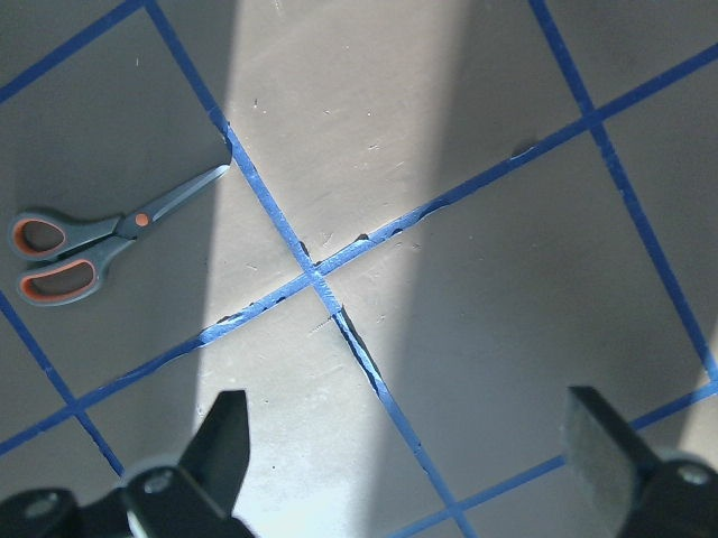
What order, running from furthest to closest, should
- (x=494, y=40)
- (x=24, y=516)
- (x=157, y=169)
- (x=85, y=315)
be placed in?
1. (x=85, y=315)
2. (x=157, y=169)
3. (x=494, y=40)
4. (x=24, y=516)

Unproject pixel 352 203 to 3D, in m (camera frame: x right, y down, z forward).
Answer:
(-0.012, -0.049, 0.405)

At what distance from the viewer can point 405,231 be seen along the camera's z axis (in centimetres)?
40.7

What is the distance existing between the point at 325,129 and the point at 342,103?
23 mm

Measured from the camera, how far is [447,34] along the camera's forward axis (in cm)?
37.7

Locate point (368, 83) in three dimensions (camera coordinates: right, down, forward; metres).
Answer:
(0.000, -0.136, 0.387)

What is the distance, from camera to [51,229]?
0.42 metres

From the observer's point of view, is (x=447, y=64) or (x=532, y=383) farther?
(x=532, y=383)

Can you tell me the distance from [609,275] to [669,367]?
0.301 ft

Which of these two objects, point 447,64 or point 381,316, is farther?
point 381,316

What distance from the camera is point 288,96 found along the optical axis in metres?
0.39

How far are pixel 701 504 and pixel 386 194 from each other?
329 mm

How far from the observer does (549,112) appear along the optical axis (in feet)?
1.26

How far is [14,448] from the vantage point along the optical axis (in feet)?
1.53

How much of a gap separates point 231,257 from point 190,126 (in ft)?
0.34

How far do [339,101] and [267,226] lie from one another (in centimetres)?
11.0

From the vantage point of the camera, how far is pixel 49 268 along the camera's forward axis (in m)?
0.42

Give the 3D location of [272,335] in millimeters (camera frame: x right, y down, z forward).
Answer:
(-79, 56, 430)

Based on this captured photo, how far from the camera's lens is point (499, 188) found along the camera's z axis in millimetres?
397

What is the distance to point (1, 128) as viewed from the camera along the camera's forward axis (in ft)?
1.34

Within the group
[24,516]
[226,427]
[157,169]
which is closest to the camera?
[24,516]

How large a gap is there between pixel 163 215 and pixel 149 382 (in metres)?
0.14

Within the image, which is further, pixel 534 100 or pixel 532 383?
pixel 532 383
